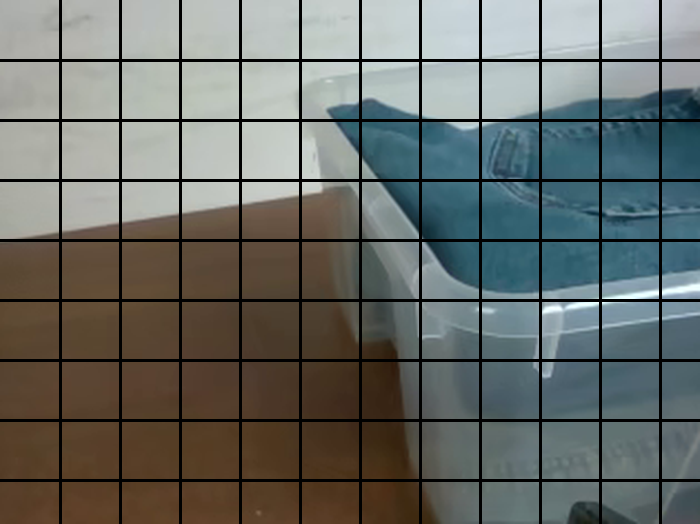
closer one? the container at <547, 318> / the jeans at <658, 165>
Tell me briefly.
The container, I think.
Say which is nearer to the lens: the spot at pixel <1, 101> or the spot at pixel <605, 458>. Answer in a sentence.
It's the spot at pixel <605, 458>.
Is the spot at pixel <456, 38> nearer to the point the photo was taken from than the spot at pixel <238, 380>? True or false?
false
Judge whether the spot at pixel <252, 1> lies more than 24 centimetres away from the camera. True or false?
true
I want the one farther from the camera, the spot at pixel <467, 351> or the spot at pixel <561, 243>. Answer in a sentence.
I think the spot at pixel <561, 243>.
